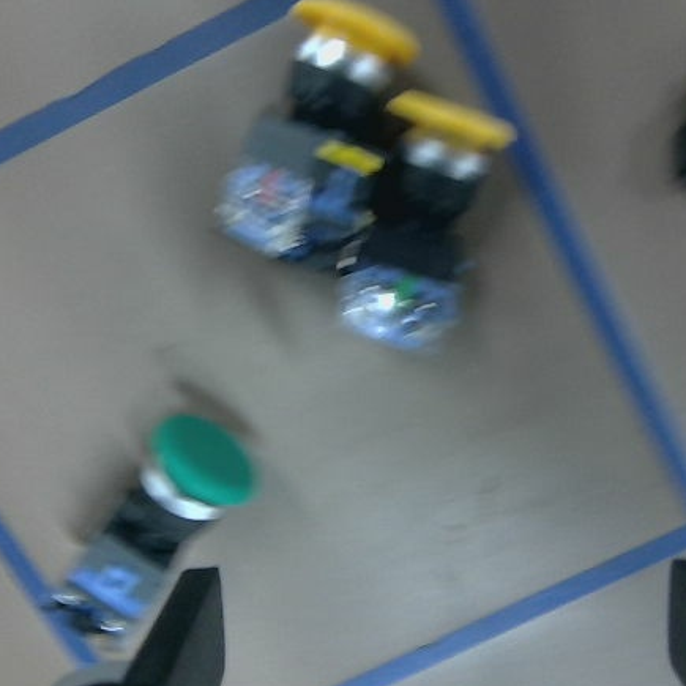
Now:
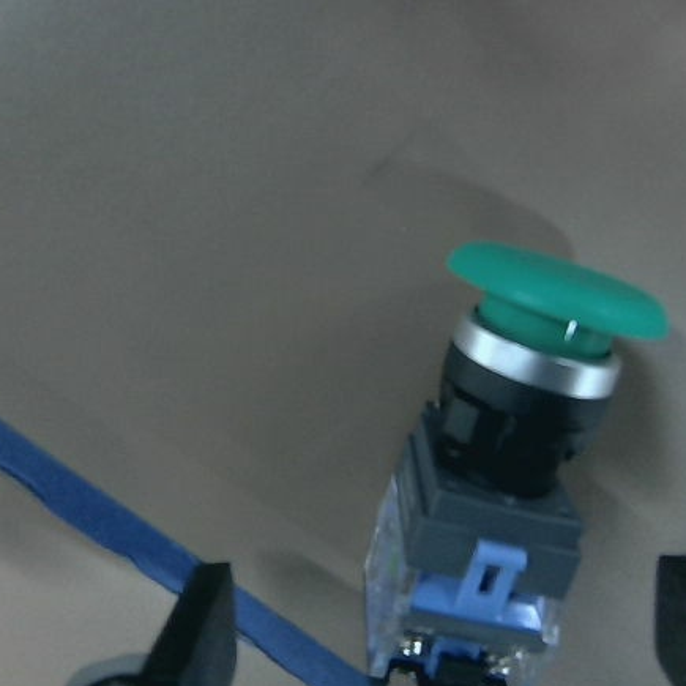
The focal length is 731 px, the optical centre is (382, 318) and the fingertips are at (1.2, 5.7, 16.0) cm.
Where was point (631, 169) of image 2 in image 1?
[303, 404]
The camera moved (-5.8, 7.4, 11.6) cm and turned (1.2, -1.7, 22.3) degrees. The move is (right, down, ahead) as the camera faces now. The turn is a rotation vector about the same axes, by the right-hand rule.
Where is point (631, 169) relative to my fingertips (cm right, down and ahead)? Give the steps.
Same point in image 1: (303, 404)
Lens distortion: small
Corrected for the turn = (303, 404) rotated by (-1.2, 1.7, -22.3) degrees = (366, 438)
Disparity in y = 438 - 169 = 269 px
Pixels from centre = 438 - 318 = 120 px
Depth = (focal length * move down - pixels from centre * move ahead) / disparity = (731 * 7.4 - 120 * 11.6) / 269 = (5409.4 - 1392) / 269 = 4017.4 / 269 = 14.9 cm
Right of the camera = (x - centre x) * depth / focal length = (631 - 382) * 14.9 / 731 = 5.1 cm
Down from the camera = (y - centre y) * depth / focal length = (169 - 318) * 14.9 / 731 = -3.0 cm
Offset = (right, down, depth) - fingertips = (5.1, -3.0, 14.9) - (1.2, 5.7, 16.0) = (3.9, -8.7, -1.1) cm
Between the fingers? no
